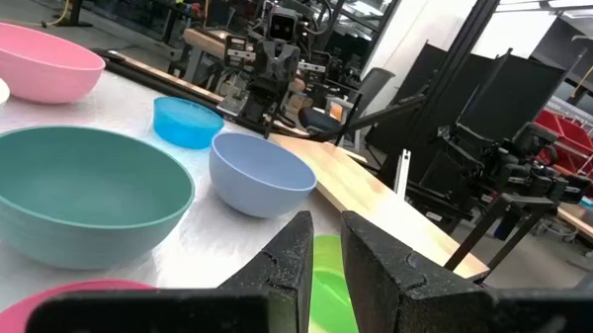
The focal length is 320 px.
Say which is more distant from the camera: pixel (238, 174) or pixel (109, 267).
Answer: pixel (238, 174)
How far away does pixel (400, 25) sit from the point where this was shot?
Answer: 352.8 cm
Distance from camera: which is greater, pixel (285, 159) or pixel (397, 9)?
Answer: pixel (397, 9)
How far off is pixel (13, 199) from whoever took this picture?
Answer: 26.0 cm
What's the distance from my viewpoint to pixel (94, 20)?
Answer: 415.5 cm
